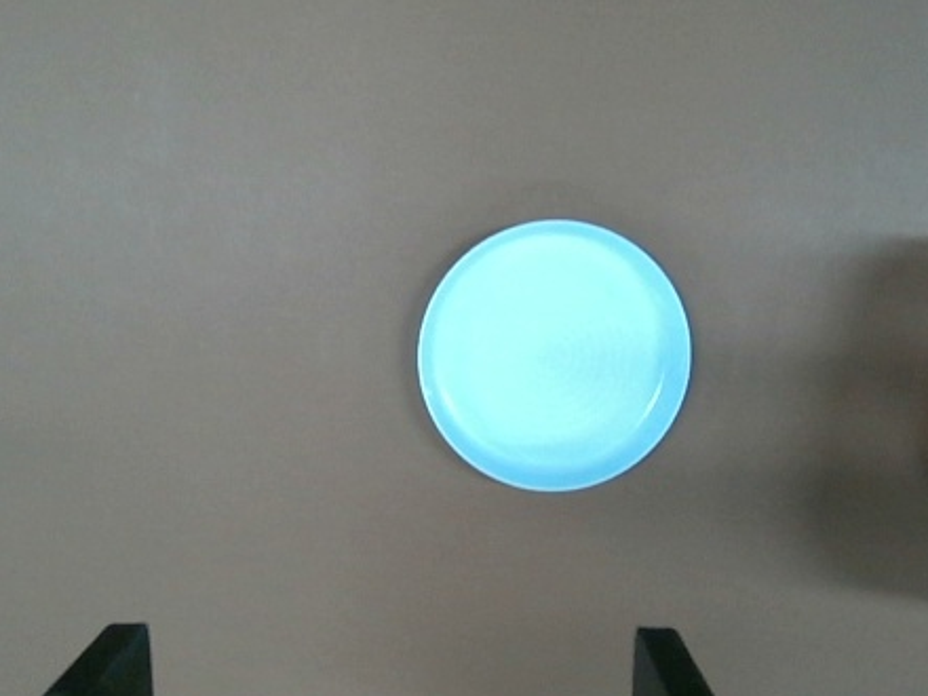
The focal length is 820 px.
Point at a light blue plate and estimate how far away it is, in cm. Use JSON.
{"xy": [555, 327], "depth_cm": 56.8}
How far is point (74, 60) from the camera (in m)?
0.561
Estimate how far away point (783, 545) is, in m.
0.591
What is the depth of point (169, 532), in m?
0.598
